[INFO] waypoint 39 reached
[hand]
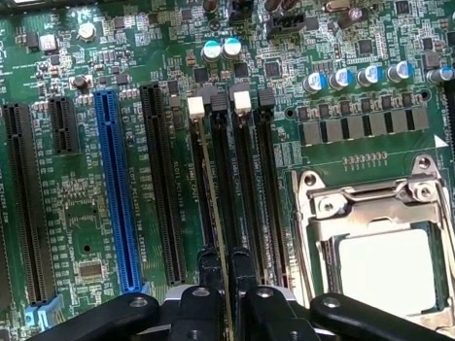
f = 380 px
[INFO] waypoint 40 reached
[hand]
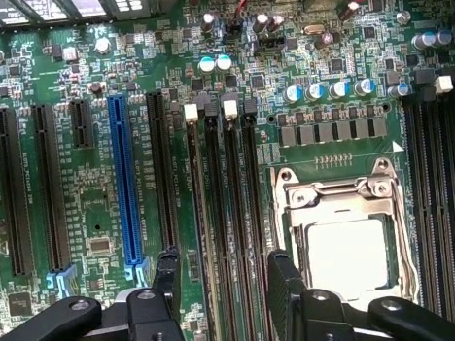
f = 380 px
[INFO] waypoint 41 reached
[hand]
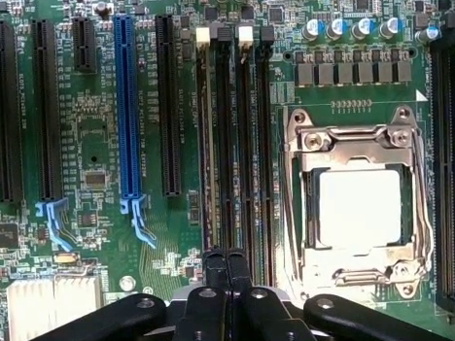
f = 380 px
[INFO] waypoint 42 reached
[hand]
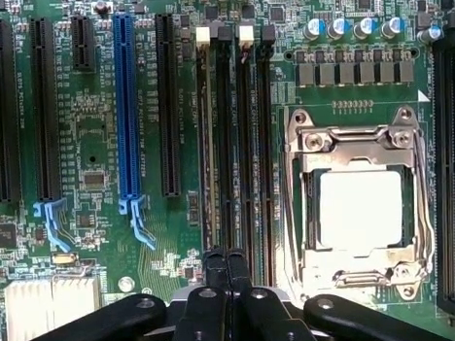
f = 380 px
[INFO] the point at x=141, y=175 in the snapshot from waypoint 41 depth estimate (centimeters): 19
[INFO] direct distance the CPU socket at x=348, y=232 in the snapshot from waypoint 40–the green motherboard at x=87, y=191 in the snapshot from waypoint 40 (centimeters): 15
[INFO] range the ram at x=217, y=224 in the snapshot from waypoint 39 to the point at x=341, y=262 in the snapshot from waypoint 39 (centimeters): 6
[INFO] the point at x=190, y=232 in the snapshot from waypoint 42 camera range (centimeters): 20
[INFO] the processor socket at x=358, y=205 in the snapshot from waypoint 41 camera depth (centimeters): 20
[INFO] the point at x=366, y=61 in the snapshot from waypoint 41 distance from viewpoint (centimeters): 20
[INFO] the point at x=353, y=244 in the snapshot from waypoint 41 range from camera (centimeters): 20
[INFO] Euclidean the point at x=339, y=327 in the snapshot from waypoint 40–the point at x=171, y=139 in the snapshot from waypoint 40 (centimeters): 14
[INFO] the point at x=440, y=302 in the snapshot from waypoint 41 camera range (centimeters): 22
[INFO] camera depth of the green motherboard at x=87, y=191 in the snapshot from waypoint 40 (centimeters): 21
